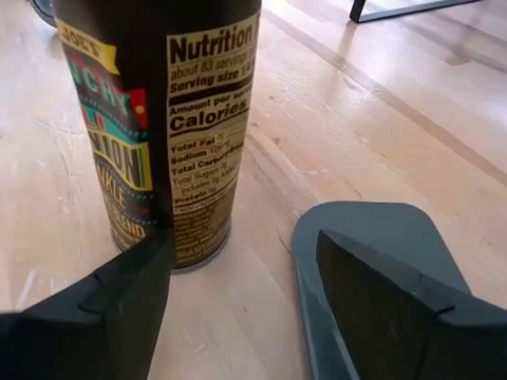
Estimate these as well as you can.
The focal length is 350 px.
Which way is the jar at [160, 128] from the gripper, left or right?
left
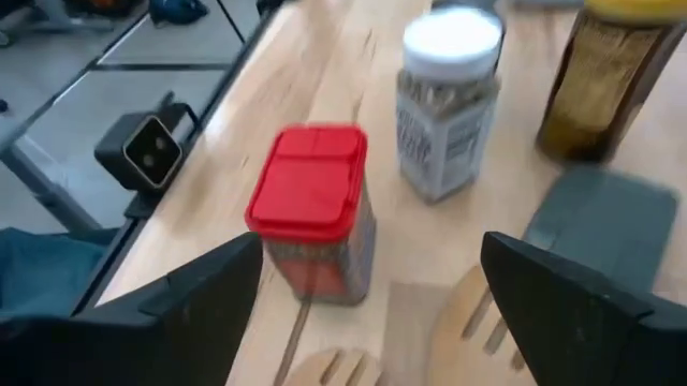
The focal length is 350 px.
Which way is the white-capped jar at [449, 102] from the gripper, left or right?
right
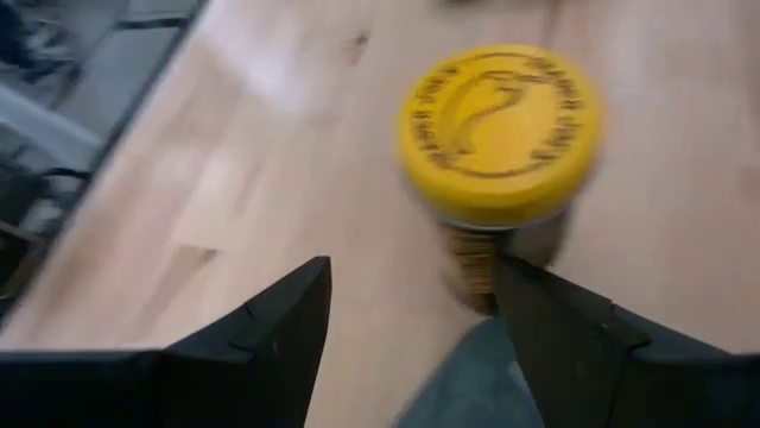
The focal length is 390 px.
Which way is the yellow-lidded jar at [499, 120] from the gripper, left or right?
right
